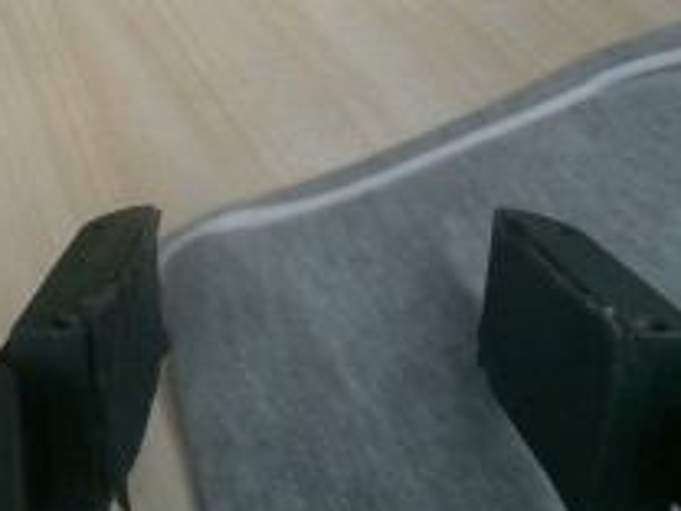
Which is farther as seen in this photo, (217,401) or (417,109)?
(417,109)

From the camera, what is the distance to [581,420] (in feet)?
0.25

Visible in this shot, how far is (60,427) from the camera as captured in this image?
0.07m

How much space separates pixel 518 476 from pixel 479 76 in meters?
0.08

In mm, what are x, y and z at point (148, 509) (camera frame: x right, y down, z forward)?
(-29, 38, 107)

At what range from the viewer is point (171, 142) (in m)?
0.14

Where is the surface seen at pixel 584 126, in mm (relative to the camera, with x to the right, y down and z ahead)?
(45, -24, 137)

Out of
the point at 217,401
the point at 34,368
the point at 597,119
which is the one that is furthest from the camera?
the point at 597,119

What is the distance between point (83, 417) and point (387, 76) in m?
0.10

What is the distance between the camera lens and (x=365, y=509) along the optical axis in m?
0.11

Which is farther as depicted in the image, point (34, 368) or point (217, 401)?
point (217, 401)

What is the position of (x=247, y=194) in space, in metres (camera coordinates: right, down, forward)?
(-0.018, -0.011, 0.131)

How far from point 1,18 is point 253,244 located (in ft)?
0.28

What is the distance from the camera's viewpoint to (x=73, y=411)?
6.8cm

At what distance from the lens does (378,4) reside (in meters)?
0.15

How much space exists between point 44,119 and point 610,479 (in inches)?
4.73

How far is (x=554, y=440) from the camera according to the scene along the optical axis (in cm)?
8.2

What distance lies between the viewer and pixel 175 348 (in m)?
0.11

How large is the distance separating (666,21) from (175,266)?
108mm

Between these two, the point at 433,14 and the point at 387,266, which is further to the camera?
the point at 433,14

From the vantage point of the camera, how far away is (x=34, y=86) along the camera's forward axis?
5.66 inches

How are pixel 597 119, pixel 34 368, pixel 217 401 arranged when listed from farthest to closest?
1. pixel 597 119
2. pixel 217 401
3. pixel 34 368
